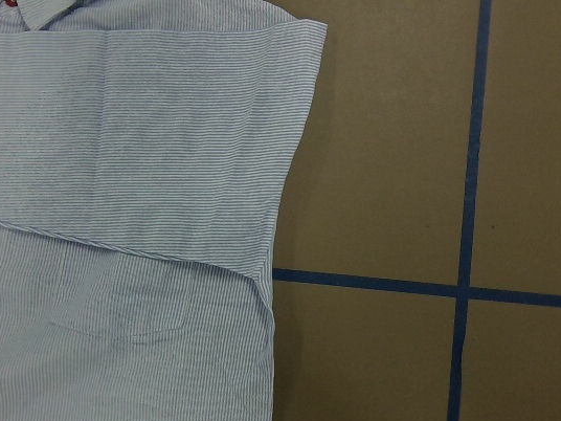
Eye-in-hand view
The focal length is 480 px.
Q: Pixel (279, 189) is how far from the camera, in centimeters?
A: 39.3 centimeters.
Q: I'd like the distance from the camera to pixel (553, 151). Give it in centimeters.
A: Its depth is about 42.3 centimeters.
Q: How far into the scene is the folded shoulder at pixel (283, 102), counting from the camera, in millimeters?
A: Somewhere near 403 millimeters.
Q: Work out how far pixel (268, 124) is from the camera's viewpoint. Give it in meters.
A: Depth: 0.402 meters.
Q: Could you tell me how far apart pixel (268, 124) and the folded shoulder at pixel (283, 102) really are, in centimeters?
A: I get 2.2 centimeters.
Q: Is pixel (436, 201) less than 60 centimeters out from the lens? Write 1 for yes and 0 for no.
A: 1
